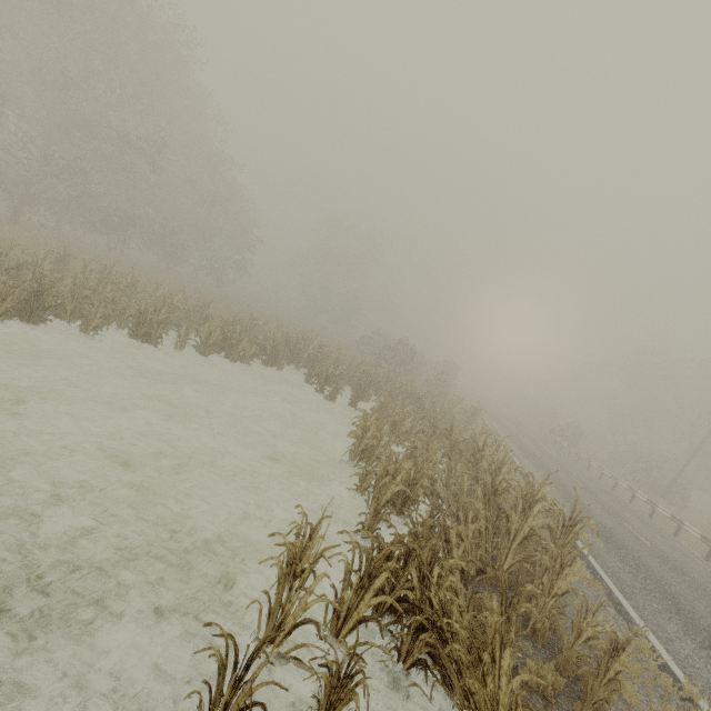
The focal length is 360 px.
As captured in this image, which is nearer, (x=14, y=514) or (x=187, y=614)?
(x=187, y=614)

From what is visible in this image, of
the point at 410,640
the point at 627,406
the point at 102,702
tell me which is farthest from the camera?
the point at 627,406

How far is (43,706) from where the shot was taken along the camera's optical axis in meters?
3.13

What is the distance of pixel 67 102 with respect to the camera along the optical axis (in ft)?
65.8

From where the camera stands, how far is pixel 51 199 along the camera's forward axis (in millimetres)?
23156

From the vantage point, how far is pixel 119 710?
3312 mm

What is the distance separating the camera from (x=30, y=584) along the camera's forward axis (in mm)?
4020

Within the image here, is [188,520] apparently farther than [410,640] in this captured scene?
Yes

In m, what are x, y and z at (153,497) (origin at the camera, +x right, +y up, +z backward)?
(-3.50, -2.46, -6.17)

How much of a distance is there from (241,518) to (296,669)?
276 cm

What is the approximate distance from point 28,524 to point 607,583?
11178mm

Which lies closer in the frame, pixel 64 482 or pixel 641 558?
pixel 64 482

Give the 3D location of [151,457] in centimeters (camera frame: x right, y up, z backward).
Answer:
(-415, -207, -724)

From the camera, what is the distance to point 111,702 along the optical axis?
11.0ft

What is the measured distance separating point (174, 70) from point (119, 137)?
747cm

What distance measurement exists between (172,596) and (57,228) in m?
35.0

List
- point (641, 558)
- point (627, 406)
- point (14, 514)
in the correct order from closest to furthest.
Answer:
point (14, 514) → point (641, 558) → point (627, 406)

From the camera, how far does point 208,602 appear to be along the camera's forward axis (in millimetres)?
4715

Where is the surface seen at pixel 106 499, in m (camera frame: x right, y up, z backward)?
(-3.98, -2.30, -5.68)

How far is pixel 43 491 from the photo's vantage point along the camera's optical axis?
5.32m
